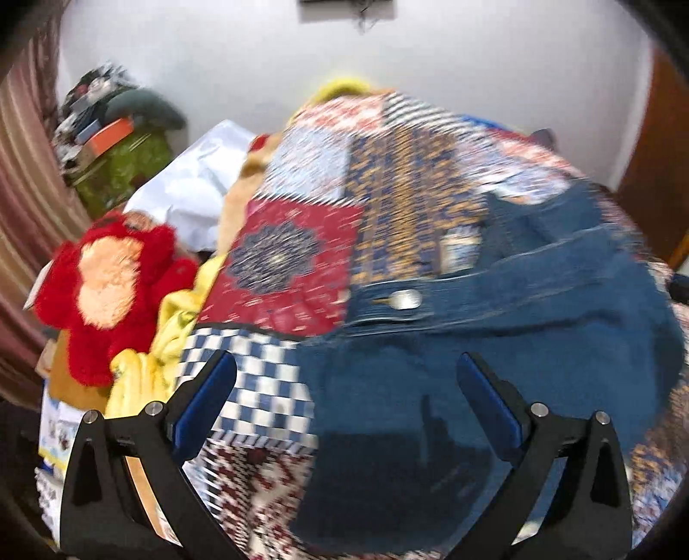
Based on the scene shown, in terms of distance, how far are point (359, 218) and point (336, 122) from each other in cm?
23.7

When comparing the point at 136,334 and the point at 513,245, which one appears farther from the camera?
the point at 136,334

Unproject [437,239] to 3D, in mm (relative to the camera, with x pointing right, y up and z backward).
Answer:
(94, 38, -256)

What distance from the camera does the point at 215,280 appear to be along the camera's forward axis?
271 millimetres

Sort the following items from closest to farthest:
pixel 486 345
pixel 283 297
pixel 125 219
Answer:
pixel 486 345
pixel 283 297
pixel 125 219

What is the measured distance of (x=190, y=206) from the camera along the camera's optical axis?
18.16 inches

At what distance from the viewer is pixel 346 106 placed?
17.86 inches

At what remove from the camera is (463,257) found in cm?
24.1

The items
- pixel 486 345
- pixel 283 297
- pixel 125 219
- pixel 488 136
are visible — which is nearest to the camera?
pixel 486 345

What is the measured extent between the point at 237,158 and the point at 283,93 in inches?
28.65

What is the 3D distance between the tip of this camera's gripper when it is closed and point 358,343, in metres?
0.091

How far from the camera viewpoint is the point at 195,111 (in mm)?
1016

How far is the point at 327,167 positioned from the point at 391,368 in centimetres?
30.0

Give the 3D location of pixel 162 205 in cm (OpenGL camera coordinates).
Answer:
(-36.7, 14.5, -43.1)

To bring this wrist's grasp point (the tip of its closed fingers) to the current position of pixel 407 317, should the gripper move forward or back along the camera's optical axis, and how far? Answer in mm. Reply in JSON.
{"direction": "forward", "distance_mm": 70}

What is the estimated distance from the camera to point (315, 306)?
0.242 meters

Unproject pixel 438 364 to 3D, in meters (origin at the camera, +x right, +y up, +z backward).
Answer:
(0.076, -0.071, -0.198)

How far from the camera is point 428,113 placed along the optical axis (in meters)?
0.434

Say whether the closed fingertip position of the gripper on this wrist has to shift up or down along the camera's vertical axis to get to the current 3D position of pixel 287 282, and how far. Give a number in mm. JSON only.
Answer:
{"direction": "up", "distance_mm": 30}

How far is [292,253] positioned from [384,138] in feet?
0.865

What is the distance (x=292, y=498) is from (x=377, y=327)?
0.169 metres

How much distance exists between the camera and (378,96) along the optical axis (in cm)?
46.4

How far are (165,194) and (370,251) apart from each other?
510 millimetres

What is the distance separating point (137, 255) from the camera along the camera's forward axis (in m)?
0.309

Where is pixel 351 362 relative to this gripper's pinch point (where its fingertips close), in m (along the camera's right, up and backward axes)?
(0.006, -0.036, -0.083)

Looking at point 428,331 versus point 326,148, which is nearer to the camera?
point 428,331

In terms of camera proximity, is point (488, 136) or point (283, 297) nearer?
point (283, 297)
